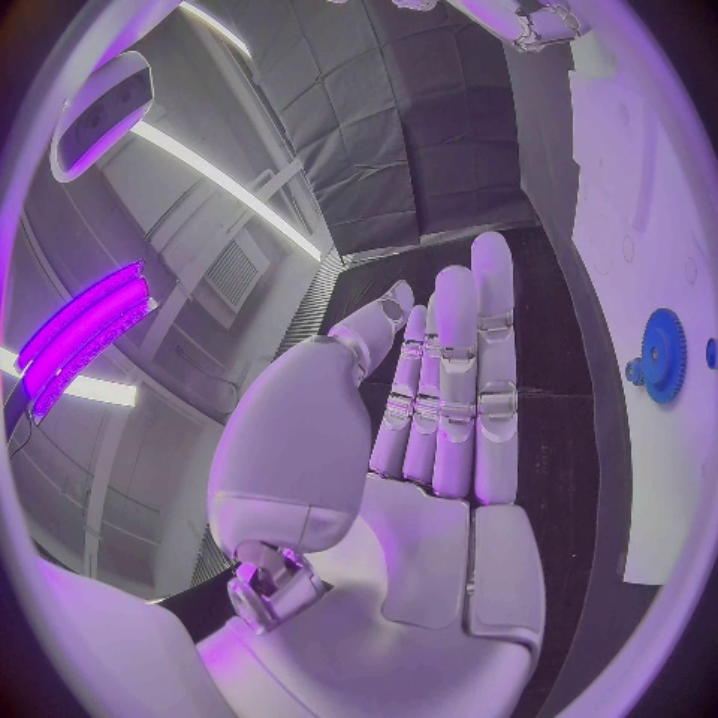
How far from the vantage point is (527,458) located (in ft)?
1.688

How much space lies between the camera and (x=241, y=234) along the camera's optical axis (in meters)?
1.473

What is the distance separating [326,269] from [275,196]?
4.175 ft

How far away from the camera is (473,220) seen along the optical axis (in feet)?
2.862

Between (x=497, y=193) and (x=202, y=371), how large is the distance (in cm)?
212.2

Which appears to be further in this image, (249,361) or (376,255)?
(249,361)

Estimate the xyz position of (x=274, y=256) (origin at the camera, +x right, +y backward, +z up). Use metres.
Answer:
(-0.834, -1.720, 0.793)

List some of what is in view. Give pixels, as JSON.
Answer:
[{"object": "blue gear", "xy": [664, 355]}, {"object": "board", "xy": [658, 210]}]

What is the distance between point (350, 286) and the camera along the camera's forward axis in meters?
1.186

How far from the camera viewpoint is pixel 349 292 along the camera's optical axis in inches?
46.00

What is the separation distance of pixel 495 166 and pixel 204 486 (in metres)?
2.454

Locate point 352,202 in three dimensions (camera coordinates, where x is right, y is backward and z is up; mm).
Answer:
(-59, -1039, 735)

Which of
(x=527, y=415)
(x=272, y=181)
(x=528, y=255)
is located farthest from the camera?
(x=272, y=181)

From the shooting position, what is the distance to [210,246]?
128.9 cm

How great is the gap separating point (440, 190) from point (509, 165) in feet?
1.181

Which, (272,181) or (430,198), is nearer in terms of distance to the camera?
(430,198)

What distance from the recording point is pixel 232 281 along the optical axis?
145.4 cm

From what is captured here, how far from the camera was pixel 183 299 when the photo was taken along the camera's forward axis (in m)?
1.172
